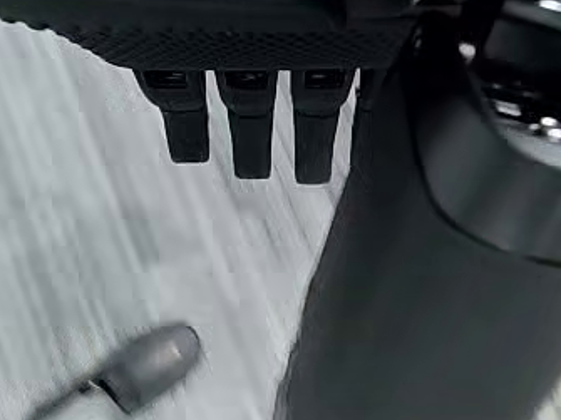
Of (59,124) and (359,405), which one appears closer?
(359,405)

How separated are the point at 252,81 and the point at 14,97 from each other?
0.526 meters

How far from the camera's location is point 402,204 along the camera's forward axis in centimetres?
6.0

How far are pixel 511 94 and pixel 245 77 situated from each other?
0.291ft

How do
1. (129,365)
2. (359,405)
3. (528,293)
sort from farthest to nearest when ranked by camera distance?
(129,365)
(359,405)
(528,293)

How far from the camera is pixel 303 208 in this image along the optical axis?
644mm

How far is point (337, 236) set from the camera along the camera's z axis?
76mm

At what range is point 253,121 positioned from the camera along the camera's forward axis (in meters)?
0.161

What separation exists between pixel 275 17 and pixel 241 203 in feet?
1.858

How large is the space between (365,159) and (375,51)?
0.065 ft

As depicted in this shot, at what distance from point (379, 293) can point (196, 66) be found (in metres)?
0.053

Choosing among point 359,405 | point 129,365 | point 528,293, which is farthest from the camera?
point 129,365

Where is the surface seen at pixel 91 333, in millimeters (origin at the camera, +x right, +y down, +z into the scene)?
(-197, 128, 551)

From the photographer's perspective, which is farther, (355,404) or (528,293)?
(355,404)

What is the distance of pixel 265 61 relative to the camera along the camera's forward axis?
0.085 meters

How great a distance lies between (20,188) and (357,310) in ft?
1.852

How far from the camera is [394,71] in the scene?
0.201ft

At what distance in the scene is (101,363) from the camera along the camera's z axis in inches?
21.41

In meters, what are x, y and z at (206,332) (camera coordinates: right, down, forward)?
(-0.081, 0.135, 0.585)

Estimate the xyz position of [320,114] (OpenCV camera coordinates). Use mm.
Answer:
(12, -28, 146)

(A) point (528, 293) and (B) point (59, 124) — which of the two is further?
(B) point (59, 124)

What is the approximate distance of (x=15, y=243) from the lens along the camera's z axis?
1.784 ft

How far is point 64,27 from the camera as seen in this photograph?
0.068 m
